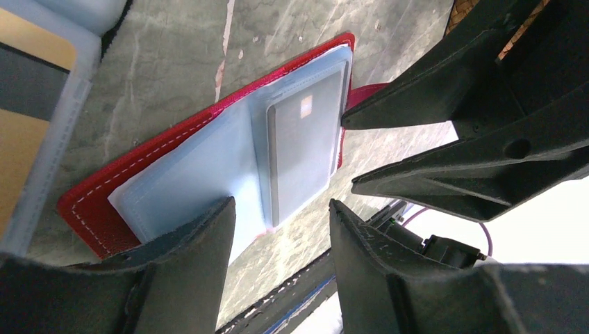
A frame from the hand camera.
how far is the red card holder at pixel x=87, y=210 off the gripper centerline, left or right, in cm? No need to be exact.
left: 6

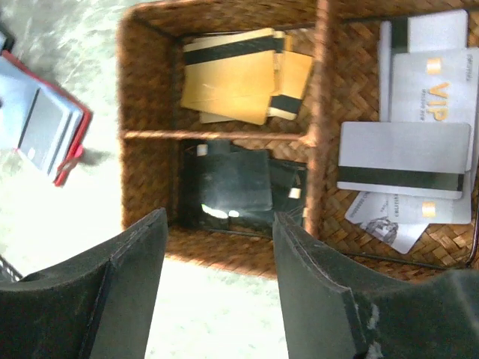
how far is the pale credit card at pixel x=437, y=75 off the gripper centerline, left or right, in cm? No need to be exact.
right: 16

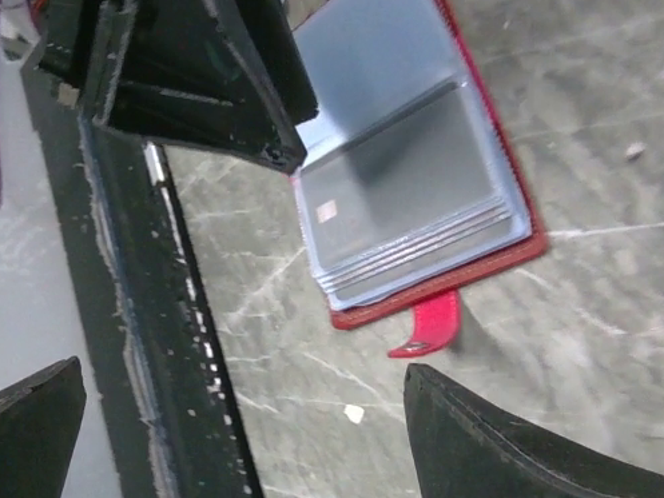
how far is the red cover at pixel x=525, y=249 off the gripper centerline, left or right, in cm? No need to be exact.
right: 11

